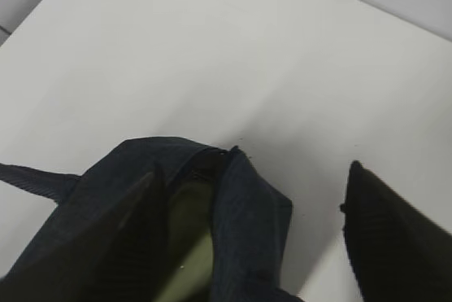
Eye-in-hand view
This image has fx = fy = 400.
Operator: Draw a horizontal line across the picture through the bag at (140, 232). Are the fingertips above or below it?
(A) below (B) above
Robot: (B)
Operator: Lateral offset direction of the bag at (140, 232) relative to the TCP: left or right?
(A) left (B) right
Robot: (A)
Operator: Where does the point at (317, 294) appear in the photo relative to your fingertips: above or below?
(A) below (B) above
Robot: (A)
